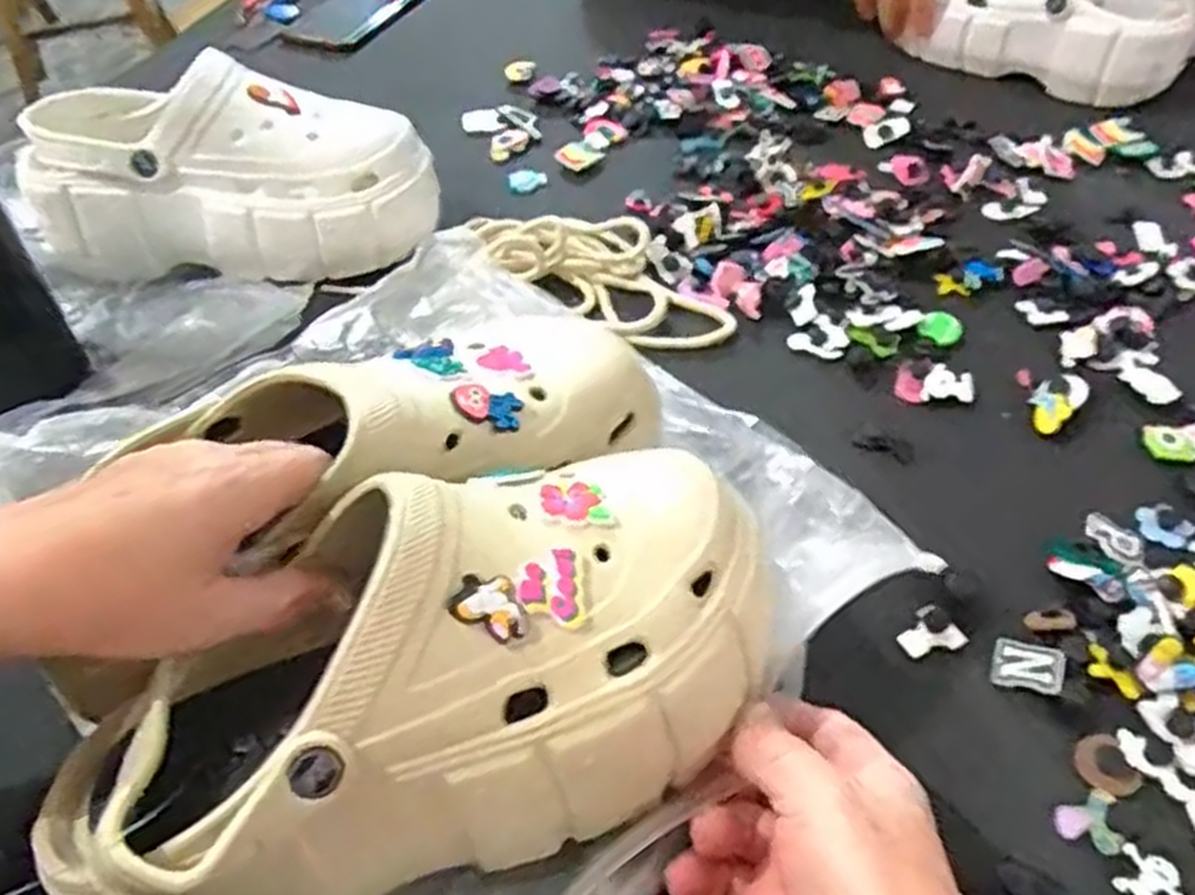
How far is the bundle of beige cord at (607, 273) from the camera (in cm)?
58.2
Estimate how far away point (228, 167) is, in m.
0.546
